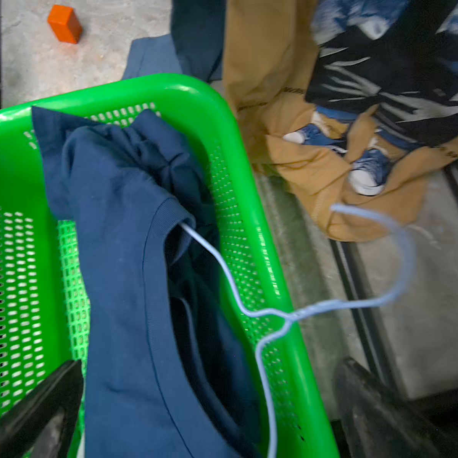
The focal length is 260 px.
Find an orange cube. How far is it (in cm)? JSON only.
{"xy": [63, 20], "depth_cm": 35.8}
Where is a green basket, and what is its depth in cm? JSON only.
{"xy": [9, 304], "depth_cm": 24.1}
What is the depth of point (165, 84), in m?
0.249
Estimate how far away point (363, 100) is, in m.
0.265
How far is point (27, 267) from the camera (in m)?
0.270
